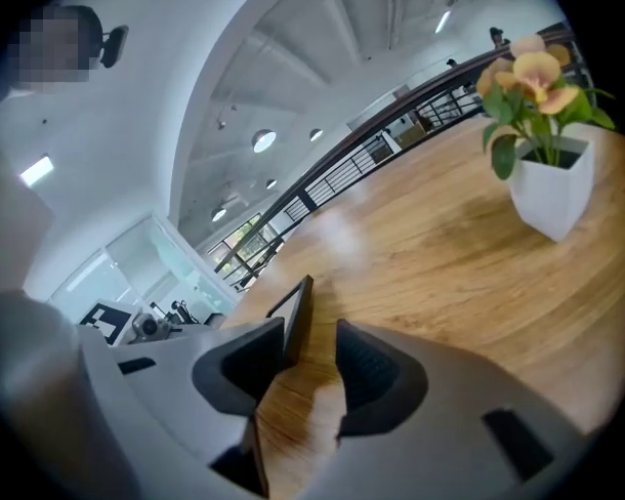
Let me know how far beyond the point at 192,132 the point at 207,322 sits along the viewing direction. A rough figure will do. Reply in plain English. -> It's 233 cm deeper.
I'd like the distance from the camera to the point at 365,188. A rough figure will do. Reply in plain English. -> I'd say 56 cm.
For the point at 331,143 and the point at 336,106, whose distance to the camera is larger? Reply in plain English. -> I think the point at 331,143.
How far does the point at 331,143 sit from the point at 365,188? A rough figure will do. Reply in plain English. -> The distance is about 594 cm.
